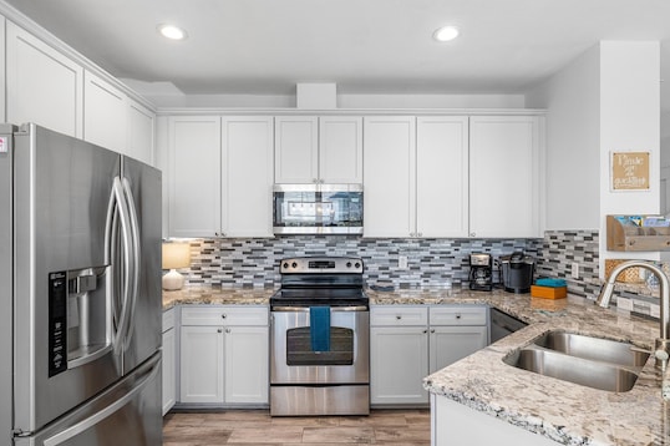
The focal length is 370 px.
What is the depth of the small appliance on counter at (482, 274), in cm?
322.1
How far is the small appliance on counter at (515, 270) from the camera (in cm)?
304.5
